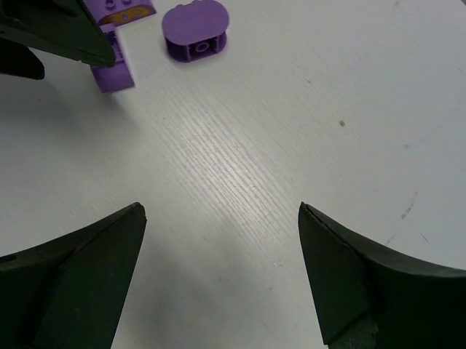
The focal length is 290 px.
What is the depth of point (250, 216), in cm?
27.4
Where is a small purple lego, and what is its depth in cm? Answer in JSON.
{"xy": [113, 79], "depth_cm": 26.3}
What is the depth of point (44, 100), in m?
0.27
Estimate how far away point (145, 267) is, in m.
0.26
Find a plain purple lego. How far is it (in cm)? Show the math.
Position in the image: (194, 27)
Edges: (165, 38), (228, 20)
Apparent size = sqrt((228 - 165)^2 + (38 - 20)^2) = 66 px
Physical size: about 6.1 cm
Depth = focal length * physical size / apparent size = 290 * 6.1 / 66 = 26.8 cm
